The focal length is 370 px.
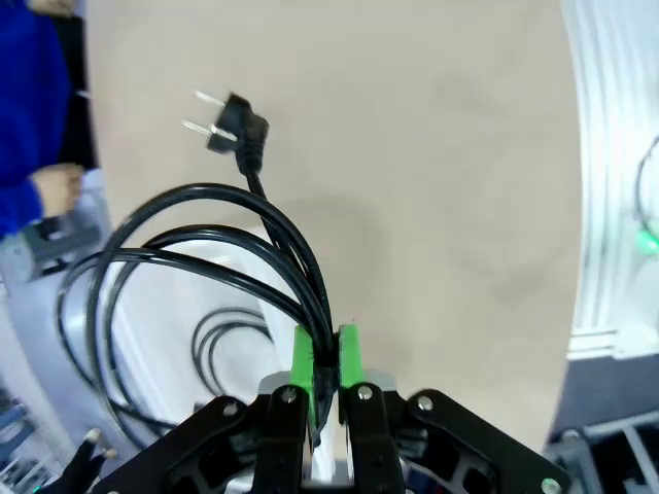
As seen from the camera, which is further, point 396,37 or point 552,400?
point 552,400

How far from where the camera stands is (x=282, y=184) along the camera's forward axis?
1.310ft

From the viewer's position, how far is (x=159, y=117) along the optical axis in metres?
0.409

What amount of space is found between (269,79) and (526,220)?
0.307m

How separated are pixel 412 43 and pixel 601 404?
178.0 cm

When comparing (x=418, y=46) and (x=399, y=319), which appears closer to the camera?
(x=418, y=46)

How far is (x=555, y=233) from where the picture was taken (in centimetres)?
34.1

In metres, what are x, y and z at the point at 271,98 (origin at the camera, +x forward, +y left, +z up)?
(0.371, 0.060, 0.166)

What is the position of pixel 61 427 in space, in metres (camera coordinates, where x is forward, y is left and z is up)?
(2.573, 2.489, -1.616)

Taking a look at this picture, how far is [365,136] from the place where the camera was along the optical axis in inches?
14.21

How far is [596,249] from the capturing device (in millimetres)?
463

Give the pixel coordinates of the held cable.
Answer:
(206, 225)

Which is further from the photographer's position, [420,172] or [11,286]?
[11,286]

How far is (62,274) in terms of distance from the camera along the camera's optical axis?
185.7cm

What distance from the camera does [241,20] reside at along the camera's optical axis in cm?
34.8

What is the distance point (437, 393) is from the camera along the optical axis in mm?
105

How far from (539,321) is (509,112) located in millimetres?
232

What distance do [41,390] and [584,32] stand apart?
12.971ft
